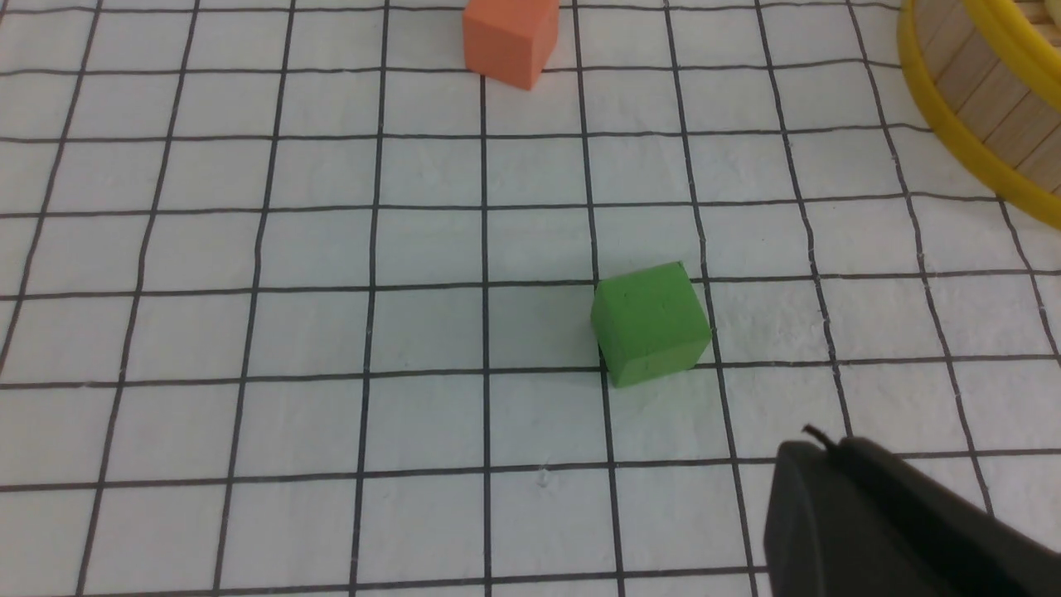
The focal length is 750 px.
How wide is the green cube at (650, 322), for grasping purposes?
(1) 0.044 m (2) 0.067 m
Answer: (1)
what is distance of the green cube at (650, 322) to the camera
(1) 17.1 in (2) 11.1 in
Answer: (2)
